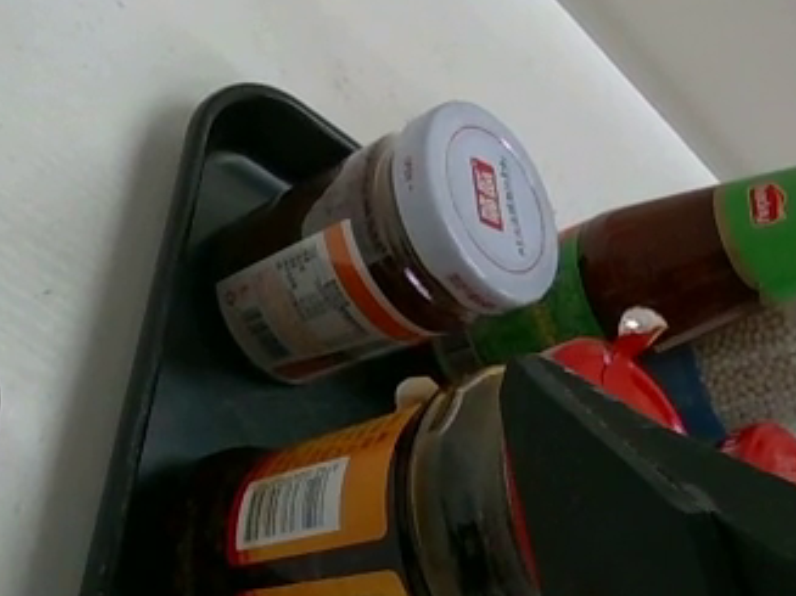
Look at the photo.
The distance from the fingertips to the red-lidded jar at pixel (366,563) is 2.7 inches.
